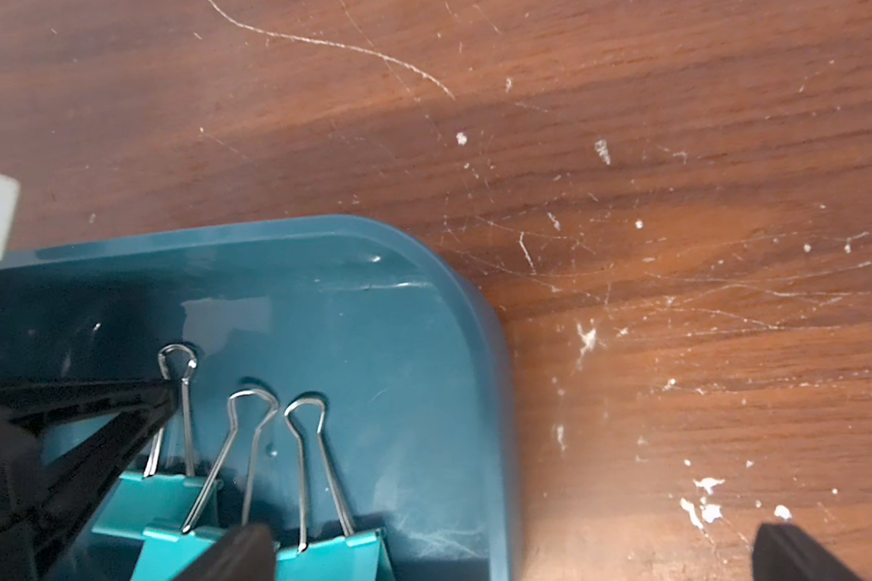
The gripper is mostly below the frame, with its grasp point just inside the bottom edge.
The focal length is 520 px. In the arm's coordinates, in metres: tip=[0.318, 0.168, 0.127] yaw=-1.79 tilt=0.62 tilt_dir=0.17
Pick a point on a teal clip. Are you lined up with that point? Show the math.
Teal clip: pixel (163, 504)
Where the gripper would land if it went straight down: (569, 434)
Error right in the picture ≈ -0.183 m
Error up in the picture ≈ -0.039 m
Picture right, in the arm's axes = (cos(yaw), sin(yaw)) = (cos(-1.79), sin(-1.79)) = (-0.217, -0.976)
Picture up, in the arm's axes = (-sin(yaw), cos(yaw)) = (0.976, -0.217)
Move = error right × picture right + error up × picture up = -0.183 × (-0.217, -0.976) + (-0.039) × (0.976, -0.217) = (0.002, 0.187) m
Goal = tip + move = (0.318, 0.168) + (0.002, 0.187) = (0.320, 0.355) m
Length of the move = √(0.002² + 0.187²) = 0.187 m
Lined up (within 0.02 m)? 0.187 ≥ 0.02, so no
